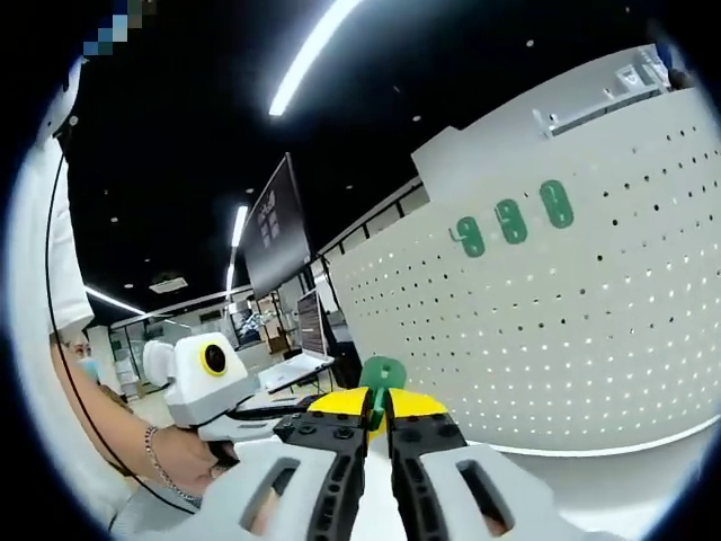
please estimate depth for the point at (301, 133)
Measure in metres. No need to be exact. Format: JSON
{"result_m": 2.1}
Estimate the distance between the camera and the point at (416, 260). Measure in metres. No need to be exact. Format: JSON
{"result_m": 0.3}
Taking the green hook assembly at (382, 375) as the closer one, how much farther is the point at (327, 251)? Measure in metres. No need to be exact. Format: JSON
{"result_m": 5.5}
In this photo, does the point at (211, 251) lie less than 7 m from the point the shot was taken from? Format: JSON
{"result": true}
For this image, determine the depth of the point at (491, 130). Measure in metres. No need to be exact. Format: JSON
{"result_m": 2.2}
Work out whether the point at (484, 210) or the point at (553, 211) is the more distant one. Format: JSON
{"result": "point at (484, 210)"}
